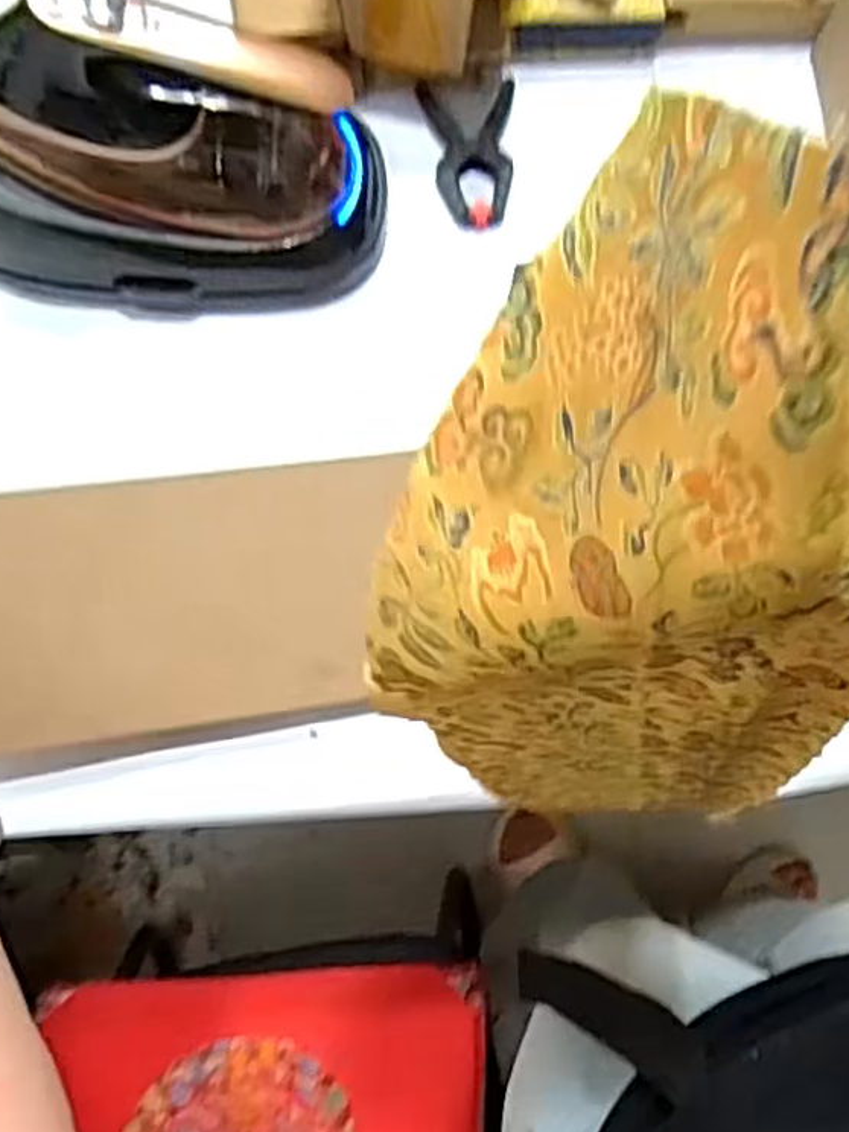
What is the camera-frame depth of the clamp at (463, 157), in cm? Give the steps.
Edges: (465, 89), (477, 232)
Real span across the line of sight ~ 10.8 cm
Span in the image = sqrt((477 - 465)**2 + (232 - 89)**2) = 144 px
Focal length ~ 1010 px
Depth = focal length * real span / span in the image = 1010 * 10.8 / 144 = 75.8 cm
